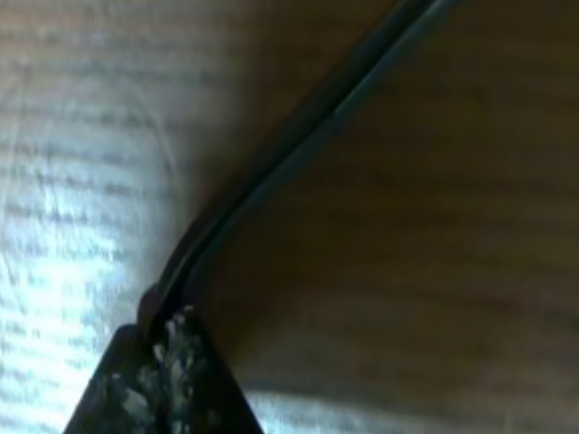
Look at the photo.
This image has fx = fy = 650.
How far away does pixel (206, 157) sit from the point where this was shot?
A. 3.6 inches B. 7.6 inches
A. 3.6 inches
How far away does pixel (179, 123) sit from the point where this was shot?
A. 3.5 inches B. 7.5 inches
A. 3.5 inches
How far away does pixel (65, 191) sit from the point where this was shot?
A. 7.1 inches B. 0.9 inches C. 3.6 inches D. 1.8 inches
C. 3.6 inches
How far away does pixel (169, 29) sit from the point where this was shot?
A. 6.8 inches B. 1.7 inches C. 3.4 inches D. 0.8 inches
C. 3.4 inches
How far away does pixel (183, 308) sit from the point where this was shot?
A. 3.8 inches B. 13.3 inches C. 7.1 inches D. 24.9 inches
A. 3.8 inches
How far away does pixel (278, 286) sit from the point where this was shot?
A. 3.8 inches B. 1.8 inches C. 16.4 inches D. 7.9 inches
A. 3.8 inches
